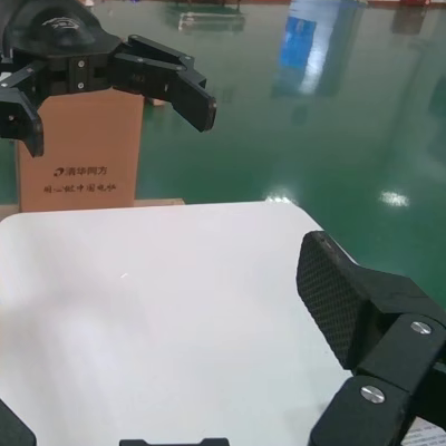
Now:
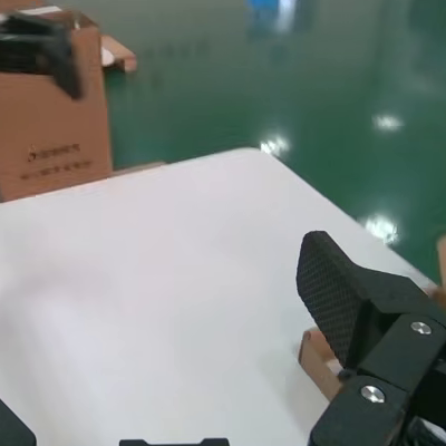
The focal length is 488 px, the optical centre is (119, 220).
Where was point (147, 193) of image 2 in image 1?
[178, 226]
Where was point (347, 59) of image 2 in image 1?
[367, 132]
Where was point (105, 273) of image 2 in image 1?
[132, 295]
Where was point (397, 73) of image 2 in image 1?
[414, 153]
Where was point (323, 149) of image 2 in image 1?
[334, 214]
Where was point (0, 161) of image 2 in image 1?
[25, 169]
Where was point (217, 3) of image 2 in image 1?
[249, 57]
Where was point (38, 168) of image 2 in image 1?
[60, 183]
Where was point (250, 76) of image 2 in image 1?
[272, 131]
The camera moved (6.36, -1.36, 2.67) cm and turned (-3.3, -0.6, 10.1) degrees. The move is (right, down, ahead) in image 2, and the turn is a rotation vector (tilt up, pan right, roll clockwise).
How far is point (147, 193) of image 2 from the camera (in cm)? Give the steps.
In image 1: (178, 226)
Lens distortion: small
With the camera's turn undone = (178, 226) rotated by (3.3, 0.6, -10.1) degrees = (181, 187)
Disparity in x = 181 − 147 = 34 px
Pixels from centre = 181 − 119 = 62 px
Depth = (focal length × move right − pixels from centre × move ahead) ÷ disparity = (488 × 6.36 − 62 × 2.67) ÷ 34 = (3103.68 − 165.54) ÷ 34 = 2938.14 ÷ 34 = 86.4 cm
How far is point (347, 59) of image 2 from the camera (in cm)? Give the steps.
In image 1: (367, 132)
Lens distortion: small
With the camera's turn undone = (367, 132) rotated by (3.3, 0.6, -10.1) degrees = (355, 59)
Disparity in x = 355 − 347 = 8 px, too small to triangulate
Depth ≈ 307.1 cm
